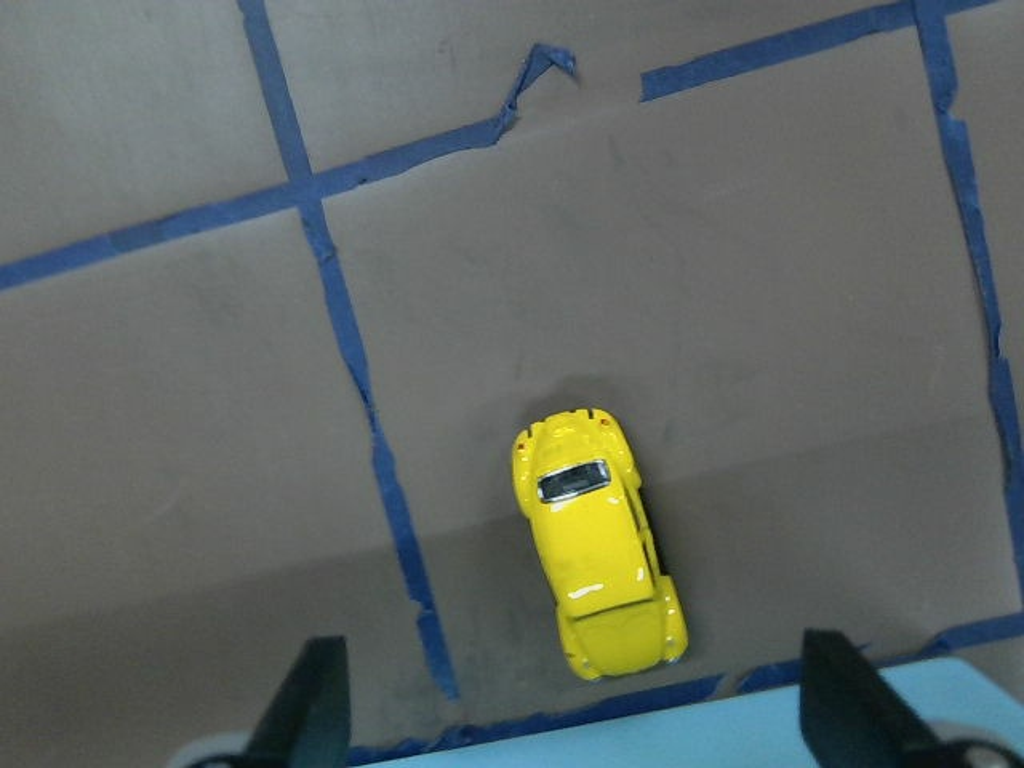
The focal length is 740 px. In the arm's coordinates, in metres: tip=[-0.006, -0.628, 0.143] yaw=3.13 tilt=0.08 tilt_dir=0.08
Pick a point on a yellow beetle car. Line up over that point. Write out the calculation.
Yellow beetle car: at (573, 471)
Going straight down, the gripper lands at: (573, 516)
Error right in the image ≈ 0.000 m
Error up in the image ≈ 0.016 m
Image right, in the arm's axes = (cos(yaw), sin(yaw)) = (cos(3.13), sin(3.13)) = (-1.000, 0.012)
Image up, in the arm's axes = (-sin(yaw), cos(yaw)) = (-0.012, -1.000)
Move = error right × image right + error up × image up = 0.000 × (-1.000, 0.012) + 0.016 × (-0.012, -1.000) = (0.000, -0.016) m
Goal = tip + move = (-0.006, -0.628) + (0.000, -0.016) = (-0.006, -0.644) m
Length of the move = √(0.000² + (-0.016)²) = 0.016 m
Lined up before the move (within 0.02 m)? 0.016 < 0.02, so yes
